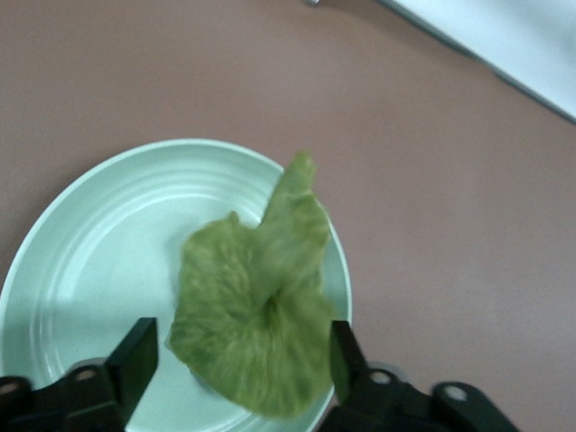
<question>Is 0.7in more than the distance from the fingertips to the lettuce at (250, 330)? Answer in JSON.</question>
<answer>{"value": false}</answer>
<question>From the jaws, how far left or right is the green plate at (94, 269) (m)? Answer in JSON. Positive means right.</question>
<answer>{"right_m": -0.083}</answer>
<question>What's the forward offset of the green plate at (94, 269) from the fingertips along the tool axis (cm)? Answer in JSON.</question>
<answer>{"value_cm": 4.0}</answer>
